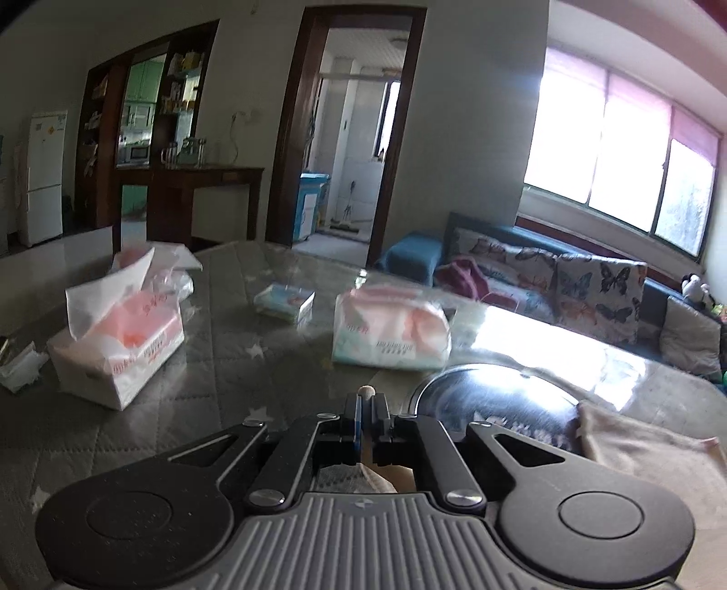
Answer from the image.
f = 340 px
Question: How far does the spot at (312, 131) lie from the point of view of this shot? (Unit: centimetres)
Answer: 358.7

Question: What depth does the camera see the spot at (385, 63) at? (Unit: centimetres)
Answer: 324.5

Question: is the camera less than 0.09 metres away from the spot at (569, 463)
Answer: yes

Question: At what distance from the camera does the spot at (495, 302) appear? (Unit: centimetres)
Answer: 140.6

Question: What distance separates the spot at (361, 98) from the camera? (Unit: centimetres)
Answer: 370.6

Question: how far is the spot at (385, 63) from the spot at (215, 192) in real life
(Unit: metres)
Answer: 2.739

